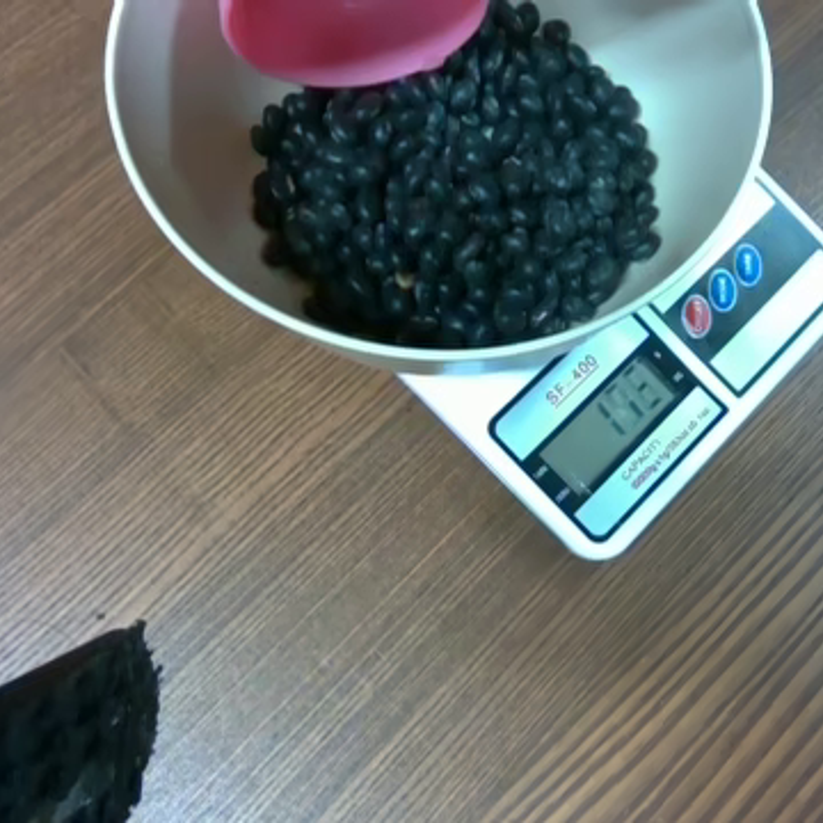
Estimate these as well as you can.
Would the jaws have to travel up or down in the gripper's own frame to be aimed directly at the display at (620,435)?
In gripper coordinates, pointing straight at the display at (620,435) requires the gripper to move down.
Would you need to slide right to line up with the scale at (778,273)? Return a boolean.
true
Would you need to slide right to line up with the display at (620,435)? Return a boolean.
true
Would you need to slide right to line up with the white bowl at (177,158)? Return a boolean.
false
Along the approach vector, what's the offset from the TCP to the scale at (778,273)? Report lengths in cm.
About 19.9 cm, forward only.
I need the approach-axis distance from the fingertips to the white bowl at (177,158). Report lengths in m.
0.137 m or so.
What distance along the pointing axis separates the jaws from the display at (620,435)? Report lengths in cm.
That'd be 15.6 cm.
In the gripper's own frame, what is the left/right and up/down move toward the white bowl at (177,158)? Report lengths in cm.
It's 9.1 cm left and 4.7 cm up in the gripper's frame.
